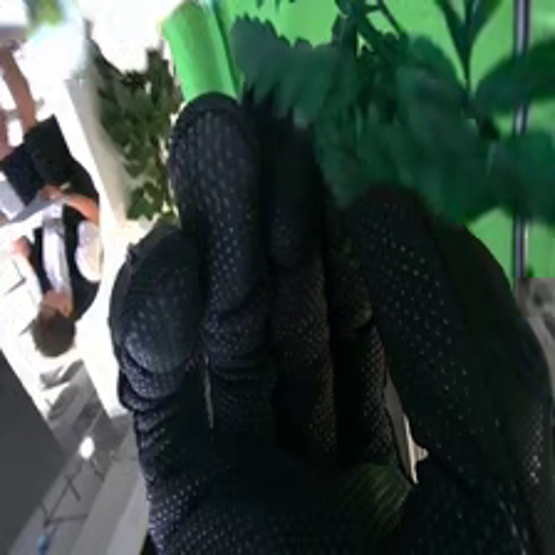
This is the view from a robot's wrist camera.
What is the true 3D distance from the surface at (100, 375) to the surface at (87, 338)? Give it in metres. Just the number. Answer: 0.34
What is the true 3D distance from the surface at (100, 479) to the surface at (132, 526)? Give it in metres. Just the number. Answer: 0.83
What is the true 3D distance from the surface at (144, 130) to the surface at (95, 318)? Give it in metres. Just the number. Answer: 1.60
